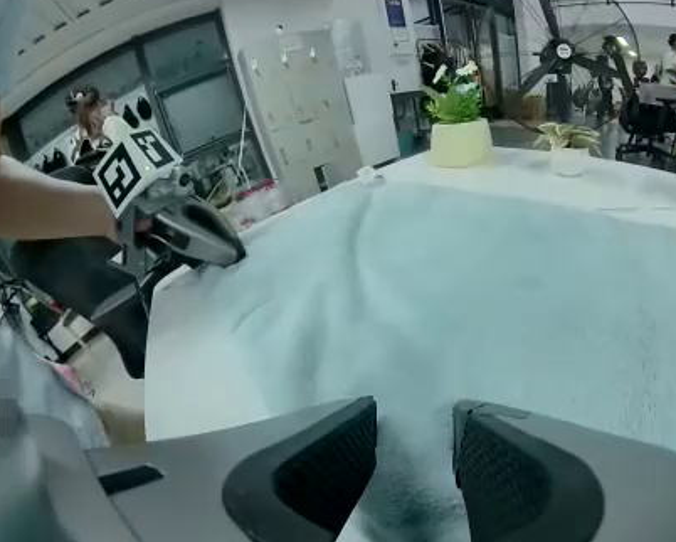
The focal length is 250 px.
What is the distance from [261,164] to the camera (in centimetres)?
306.1

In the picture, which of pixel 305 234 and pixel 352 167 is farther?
pixel 352 167

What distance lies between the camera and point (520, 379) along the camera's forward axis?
3.84 inches

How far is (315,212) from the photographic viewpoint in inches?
15.31

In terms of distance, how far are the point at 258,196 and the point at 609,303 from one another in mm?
2794

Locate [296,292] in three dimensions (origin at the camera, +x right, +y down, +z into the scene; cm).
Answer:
(-3.6, 1.8, 22.6)

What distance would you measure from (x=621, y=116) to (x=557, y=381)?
2763mm

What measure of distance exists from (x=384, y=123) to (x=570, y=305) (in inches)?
123.03

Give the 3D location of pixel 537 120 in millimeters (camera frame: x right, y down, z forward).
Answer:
(3725, -3130, 3595)

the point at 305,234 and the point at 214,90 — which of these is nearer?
the point at 305,234

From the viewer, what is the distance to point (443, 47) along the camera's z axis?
280.1cm

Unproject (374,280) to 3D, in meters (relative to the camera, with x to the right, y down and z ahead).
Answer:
(0.028, 0.007, 0.203)

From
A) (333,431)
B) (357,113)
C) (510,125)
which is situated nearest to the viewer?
(333,431)

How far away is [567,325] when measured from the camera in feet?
0.346

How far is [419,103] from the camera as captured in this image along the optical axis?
3192mm

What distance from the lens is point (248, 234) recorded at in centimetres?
40.9

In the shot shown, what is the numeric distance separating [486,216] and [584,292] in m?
0.130

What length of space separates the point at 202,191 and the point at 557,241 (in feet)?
11.067

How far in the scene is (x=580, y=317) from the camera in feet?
0.344

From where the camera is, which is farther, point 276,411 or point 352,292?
point 352,292

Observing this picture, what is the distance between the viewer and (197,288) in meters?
0.313

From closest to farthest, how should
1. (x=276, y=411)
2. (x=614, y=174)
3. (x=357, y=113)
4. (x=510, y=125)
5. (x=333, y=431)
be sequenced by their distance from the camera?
(x=333, y=431), (x=276, y=411), (x=614, y=174), (x=357, y=113), (x=510, y=125)

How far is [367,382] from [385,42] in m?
4.008
